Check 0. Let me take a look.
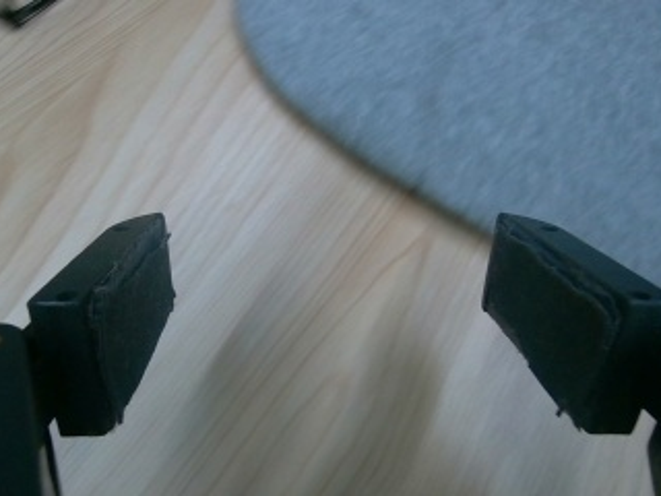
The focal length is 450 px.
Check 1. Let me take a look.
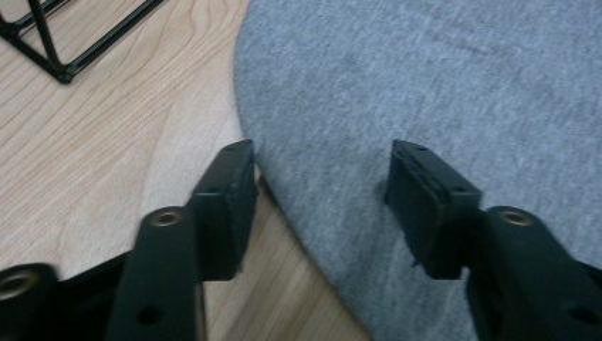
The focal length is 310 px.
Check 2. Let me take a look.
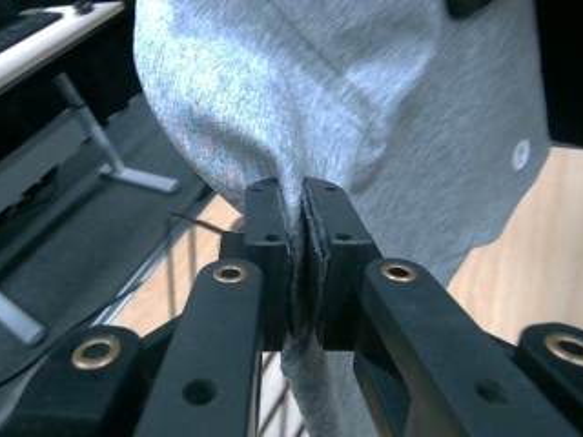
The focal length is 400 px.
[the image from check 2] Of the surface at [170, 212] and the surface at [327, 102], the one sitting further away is the surface at [170, 212].
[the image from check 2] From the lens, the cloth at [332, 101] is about 6.1 inches away.
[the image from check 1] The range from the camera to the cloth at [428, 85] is 4.4 inches.
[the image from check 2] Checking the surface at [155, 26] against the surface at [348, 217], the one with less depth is the surface at [348, 217].
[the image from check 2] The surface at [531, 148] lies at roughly 9.4 inches from the camera.
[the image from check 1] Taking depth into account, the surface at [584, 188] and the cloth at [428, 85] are 2.5 inches apart.
